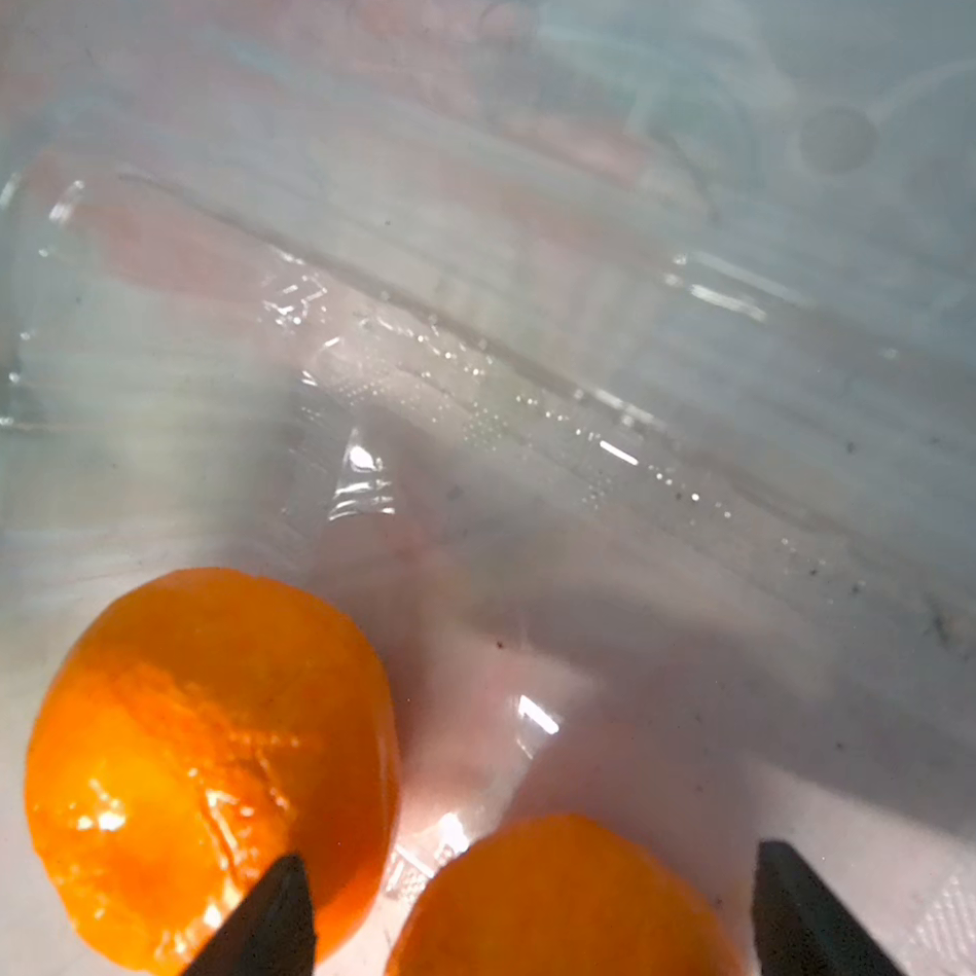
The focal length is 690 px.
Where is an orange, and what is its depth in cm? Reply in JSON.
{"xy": [212, 739], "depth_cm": 10.2}
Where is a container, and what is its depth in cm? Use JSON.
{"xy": [623, 264], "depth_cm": 11.6}
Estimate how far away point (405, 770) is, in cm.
13.8
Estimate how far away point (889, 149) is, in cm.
10.1
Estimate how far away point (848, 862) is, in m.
0.109
